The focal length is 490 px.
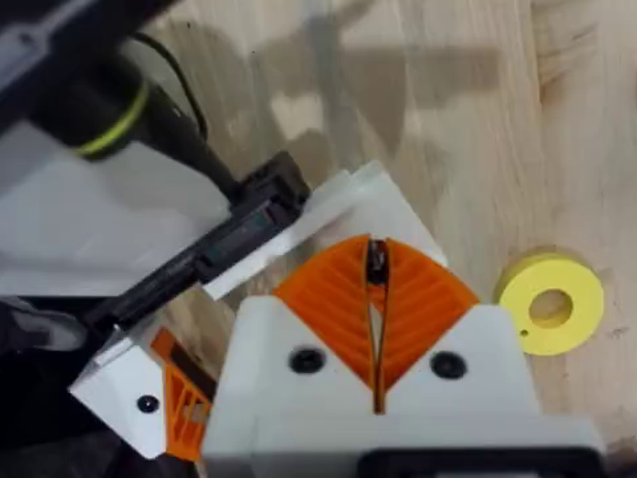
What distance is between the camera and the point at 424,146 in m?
0.365

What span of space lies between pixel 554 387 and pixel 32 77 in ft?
1.522

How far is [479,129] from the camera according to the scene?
1.173 ft

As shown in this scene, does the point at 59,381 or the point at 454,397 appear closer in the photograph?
the point at 454,397

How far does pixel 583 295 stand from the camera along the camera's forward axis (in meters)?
0.379

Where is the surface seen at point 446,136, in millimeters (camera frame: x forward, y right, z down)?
(361, 97, -78)

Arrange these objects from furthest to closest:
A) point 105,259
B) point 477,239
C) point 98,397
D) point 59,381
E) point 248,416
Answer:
point 59,381
point 477,239
point 98,397
point 105,259
point 248,416

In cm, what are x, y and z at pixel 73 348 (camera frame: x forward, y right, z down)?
(136.8, -65.1, 29.3)

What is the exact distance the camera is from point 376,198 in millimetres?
197

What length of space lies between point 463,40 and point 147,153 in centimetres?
26.9

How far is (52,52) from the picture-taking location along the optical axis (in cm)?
7.3

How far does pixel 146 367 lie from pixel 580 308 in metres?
0.332

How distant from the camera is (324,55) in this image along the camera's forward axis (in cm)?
34.8

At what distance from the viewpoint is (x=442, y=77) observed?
0.347m

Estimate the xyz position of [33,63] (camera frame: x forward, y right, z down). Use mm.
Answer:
(73, -40, -25)

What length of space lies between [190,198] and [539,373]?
0.372 meters

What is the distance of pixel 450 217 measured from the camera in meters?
0.381

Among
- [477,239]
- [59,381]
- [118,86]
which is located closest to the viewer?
[118,86]

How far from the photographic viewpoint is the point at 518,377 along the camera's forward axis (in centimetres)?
12.7

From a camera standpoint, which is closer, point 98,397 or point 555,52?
point 98,397

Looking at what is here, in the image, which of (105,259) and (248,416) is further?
(105,259)

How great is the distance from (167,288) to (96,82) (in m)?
0.133

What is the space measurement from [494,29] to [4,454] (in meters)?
1.654
